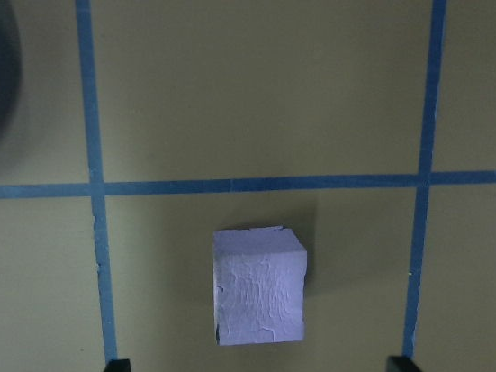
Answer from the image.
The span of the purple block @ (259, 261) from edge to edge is 5.4 cm.
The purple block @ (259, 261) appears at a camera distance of 25.3 cm.
